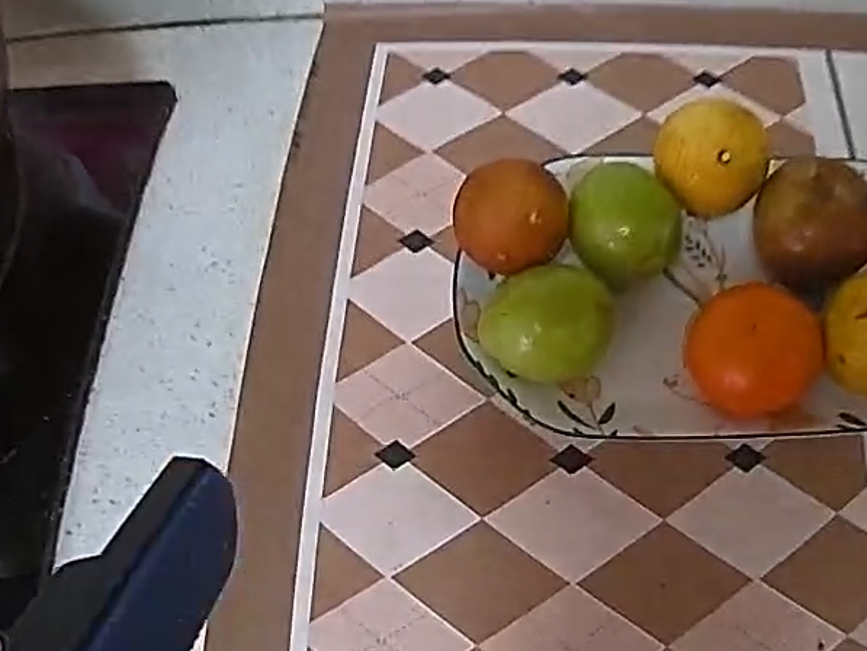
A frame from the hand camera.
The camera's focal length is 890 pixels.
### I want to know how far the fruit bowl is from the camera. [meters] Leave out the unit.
0.417

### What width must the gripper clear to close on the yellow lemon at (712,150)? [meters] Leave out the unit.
0.055

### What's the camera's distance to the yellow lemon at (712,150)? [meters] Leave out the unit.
0.417

